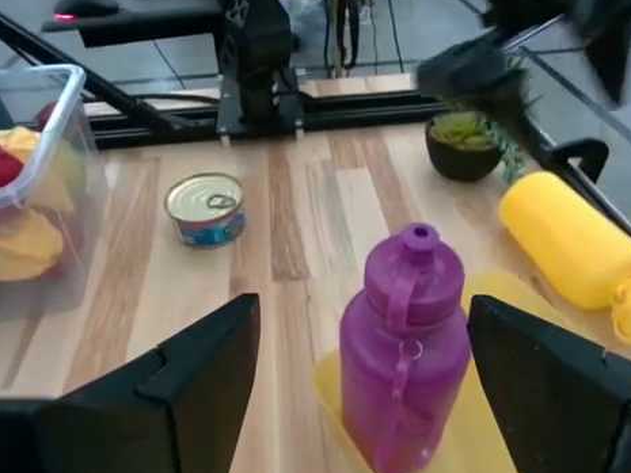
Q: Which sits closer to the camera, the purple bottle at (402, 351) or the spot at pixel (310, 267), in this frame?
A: the purple bottle at (402, 351)
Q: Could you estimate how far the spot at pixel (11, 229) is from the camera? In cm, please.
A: 35.0 cm
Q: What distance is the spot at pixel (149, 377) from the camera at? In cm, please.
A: 6.5 cm
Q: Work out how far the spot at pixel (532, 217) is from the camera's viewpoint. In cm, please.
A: 42.9 cm
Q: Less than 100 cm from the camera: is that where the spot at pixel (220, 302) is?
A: yes
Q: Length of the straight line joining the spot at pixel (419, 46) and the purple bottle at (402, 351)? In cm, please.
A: 326.9 cm
